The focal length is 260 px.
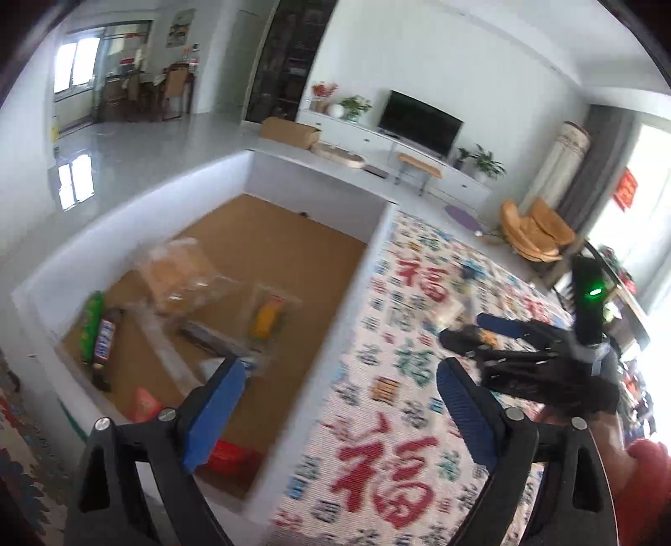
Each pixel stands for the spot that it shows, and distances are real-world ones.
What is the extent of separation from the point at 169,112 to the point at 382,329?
421.4 cm

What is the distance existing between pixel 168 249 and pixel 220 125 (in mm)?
3404

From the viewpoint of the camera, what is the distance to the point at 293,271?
380 mm

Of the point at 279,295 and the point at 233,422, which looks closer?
the point at 233,422

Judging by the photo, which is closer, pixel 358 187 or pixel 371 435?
pixel 371 435

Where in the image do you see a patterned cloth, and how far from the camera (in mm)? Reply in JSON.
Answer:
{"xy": [403, 420], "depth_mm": 265}

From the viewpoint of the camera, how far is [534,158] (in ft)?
6.74

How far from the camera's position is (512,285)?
0.60 metres

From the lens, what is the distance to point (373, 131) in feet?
8.06

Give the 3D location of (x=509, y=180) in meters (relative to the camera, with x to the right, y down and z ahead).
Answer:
(1.963, -1.250, 2.322)

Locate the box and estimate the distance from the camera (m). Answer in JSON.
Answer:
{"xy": [370, 253], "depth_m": 0.291}

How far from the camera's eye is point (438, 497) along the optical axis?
0.20 metres

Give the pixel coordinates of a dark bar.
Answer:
(104,345)

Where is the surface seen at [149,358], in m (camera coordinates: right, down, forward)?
(-0.204, 0.074, 0.215)

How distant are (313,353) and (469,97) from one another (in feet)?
10.16

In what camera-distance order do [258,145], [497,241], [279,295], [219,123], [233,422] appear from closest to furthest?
[233,422] < [279,295] < [497,241] < [258,145] < [219,123]

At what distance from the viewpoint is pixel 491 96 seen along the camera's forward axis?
1.86 m

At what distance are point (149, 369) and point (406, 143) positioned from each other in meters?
3.04

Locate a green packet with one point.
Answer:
(91, 324)

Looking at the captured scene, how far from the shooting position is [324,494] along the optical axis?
0.610ft

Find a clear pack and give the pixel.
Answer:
(269, 315)

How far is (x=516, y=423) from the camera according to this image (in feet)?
0.20

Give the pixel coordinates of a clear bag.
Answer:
(185, 273)
